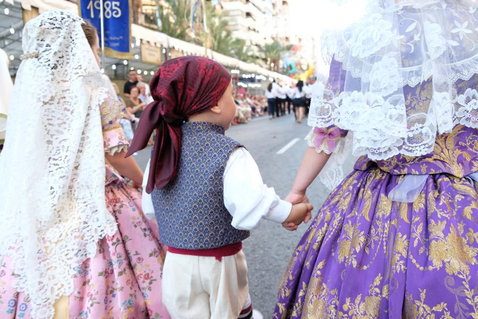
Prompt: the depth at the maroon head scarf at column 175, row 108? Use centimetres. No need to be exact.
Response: ~148 cm

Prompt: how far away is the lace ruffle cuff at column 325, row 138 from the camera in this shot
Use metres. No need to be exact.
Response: ~1.42 m

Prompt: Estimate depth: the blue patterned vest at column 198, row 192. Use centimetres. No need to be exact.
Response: ~145 cm

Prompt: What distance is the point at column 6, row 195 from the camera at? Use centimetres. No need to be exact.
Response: ~157 cm

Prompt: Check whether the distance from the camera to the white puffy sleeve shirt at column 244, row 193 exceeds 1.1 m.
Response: Yes

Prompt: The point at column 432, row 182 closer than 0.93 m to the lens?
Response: No

